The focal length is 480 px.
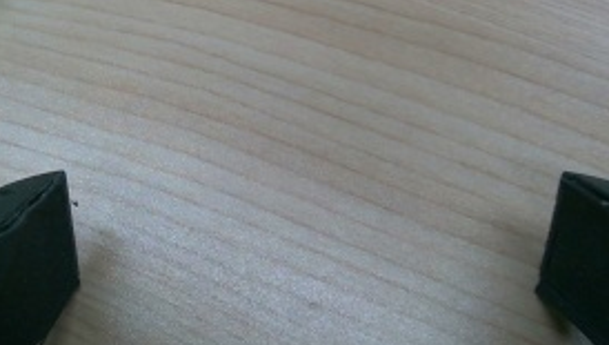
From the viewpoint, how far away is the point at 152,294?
93 mm

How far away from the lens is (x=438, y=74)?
120mm

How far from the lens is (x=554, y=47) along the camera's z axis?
126mm

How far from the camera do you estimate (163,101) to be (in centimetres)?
11.1

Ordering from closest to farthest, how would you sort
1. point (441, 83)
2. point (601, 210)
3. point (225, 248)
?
point (601, 210)
point (225, 248)
point (441, 83)

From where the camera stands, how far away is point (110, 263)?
0.310 ft

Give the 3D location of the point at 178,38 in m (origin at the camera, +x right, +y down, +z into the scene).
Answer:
(-0.032, -0.034, 0.119)

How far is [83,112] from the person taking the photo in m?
0.109

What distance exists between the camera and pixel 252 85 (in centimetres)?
11.5

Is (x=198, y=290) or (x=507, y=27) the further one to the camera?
(x=507, y=27)

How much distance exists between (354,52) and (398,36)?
0.50 inches

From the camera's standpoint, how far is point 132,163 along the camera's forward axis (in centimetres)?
10.4

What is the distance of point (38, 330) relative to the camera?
71 mm

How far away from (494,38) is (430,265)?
63 millimetres

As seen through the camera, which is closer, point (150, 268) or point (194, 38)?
point (150, 268)

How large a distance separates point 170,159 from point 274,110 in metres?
0.027

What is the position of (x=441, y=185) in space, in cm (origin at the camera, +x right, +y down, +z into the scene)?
(2.9, 0.3, 10.7)

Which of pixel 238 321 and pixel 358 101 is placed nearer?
pixel 238 321

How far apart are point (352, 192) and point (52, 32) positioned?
0.086 meters

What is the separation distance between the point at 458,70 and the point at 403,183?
0.115ft

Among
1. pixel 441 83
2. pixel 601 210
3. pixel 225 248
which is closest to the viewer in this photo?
pixel 601 210

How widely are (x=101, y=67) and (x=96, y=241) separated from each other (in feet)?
0.145

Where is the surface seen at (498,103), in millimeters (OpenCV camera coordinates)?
(46, -16, 118)
